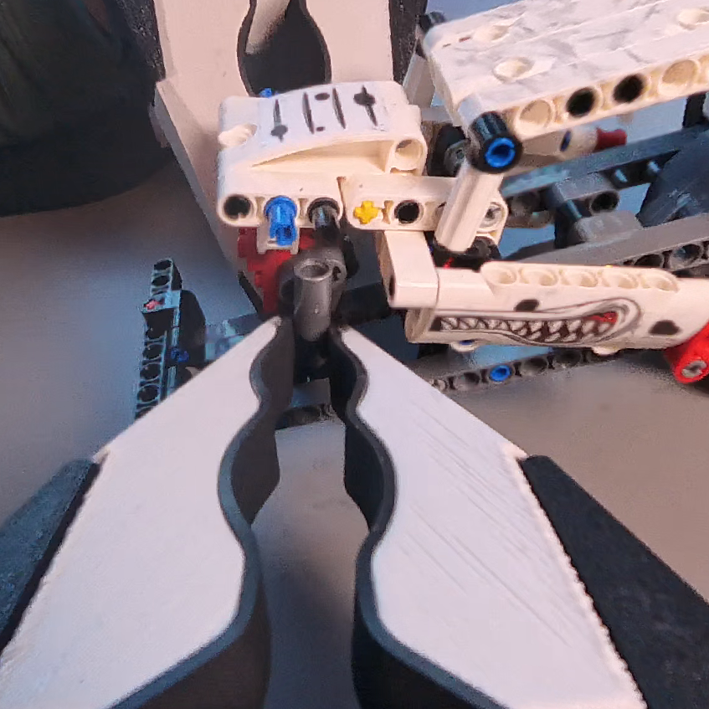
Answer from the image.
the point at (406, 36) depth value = 19.4 cm
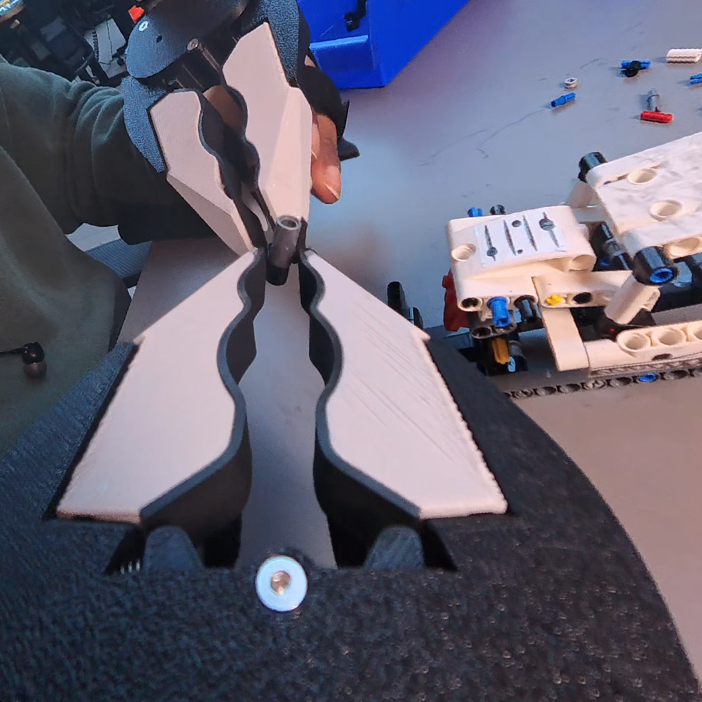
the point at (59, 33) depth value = 261.4 cm
